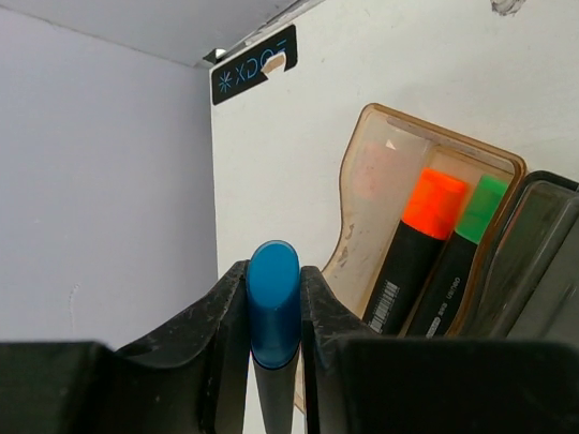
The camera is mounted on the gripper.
Any idea how far the surface at (417, 5) is from the surface at (499, 13)? Use centimeters. Tell me briefly. Answer: Around 5.1cm.
What's the camera depth reading for the surface at (68, 289)? Use centimeters. Tell me briefly. Answer: Looks like 34.2cm.
how far away is the surface at (417, 5) from the camera in this shot
Use centimeters. Tell me briefly. Answer: Close to 25.4cm.
Distance of the surface at (404, 54) from the lens? Use centimeters. Answer in a sentence. Answer: The camera is 25.9cm from the surface at (404, 54).
distance the surface at (404, 54) and the surface at (168, 431)
Use centimeters. Tell me briefly. Answer: Straight line: 25.4cm.
What is the distance between the camera and the surface at (499, 13)? Use centimeters. Tell me briefly. Answer: Roughly 22.0cm from the viewpoint.
